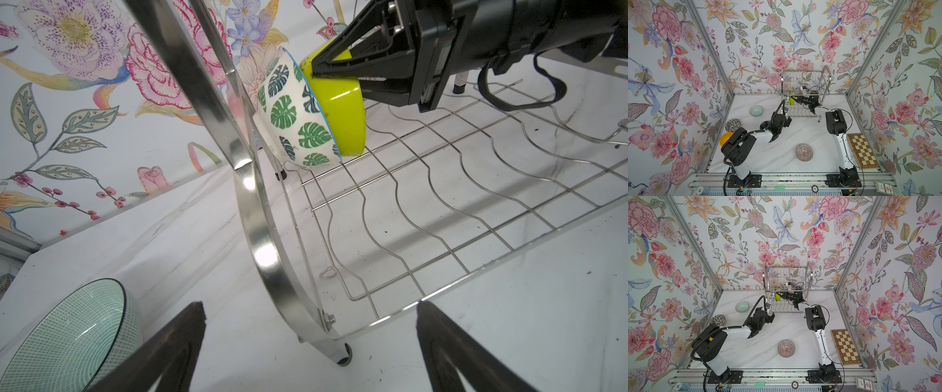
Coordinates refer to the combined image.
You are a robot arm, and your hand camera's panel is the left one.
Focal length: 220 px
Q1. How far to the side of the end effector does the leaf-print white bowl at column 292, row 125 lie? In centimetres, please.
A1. 1.3 cm to the left

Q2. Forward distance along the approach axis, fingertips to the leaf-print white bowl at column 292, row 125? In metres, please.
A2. 0.128 m

